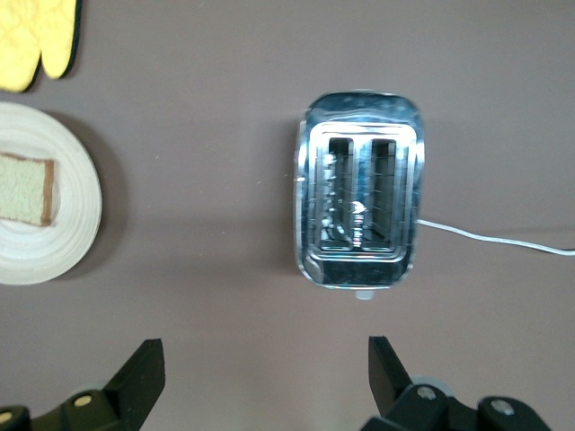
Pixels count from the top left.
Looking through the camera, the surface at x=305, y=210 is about 0.42 metres away.
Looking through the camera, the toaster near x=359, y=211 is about 0.44 metres away.
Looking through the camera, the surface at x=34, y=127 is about 0.57 metres away.
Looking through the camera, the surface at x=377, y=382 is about 0.14 metres away.
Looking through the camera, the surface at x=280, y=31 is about 0.57 metres away.
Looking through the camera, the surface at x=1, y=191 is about 0.59 metres away.
